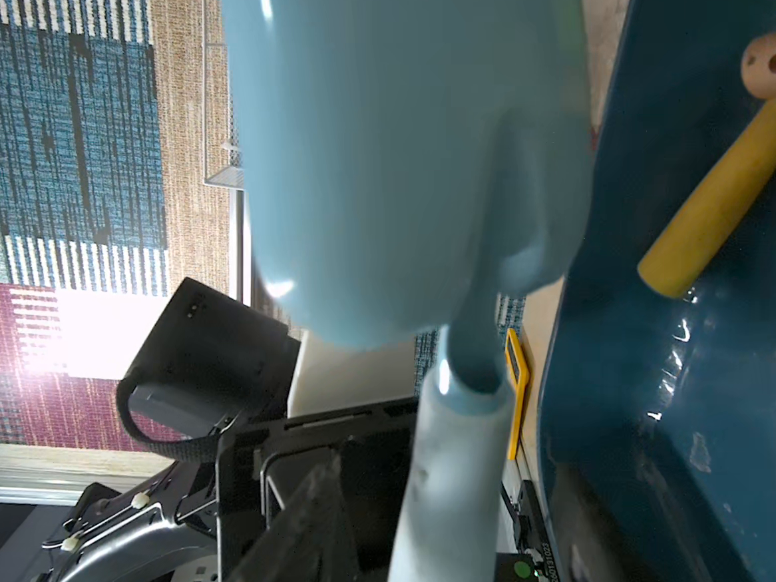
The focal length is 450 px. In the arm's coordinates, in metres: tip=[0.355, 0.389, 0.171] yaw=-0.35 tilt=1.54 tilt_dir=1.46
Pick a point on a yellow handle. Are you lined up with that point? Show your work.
Yellow handle: pixel (725, 196)
Where the gripper would land if lowered vertically: (446, 482)
Offset right in the picture ≈ -0.006 m, ignoring height (the point only appears right of the landing spot because of the viewpoint)
Offset up in the picture ≈ 0.127 m
Picture right, in the arm's axes = (cos(yaw), sin(yaw)) = (cos(-0.35), sin(-0.35)) = (0.939, -0.343)
Picture up, in the arm's axes = (-sin(yaw), cos(yaw)) = (0.343, 0.939)
Move = offset right × picture right + offset up × picture up = -0.006 × (0.939, -0.343) + 0.127 × (0.343, 0.939) = (0.038, 0.121) m
New position = tip + move = (0.355, 0.389) + (0.038, 0.121) = (0.393, 0.510) m
Distance to move = √(0.038² + 0.121²) = 0.127 m
Lined up (within 0.02 m)? 0.127 ≥ 0.02, so no
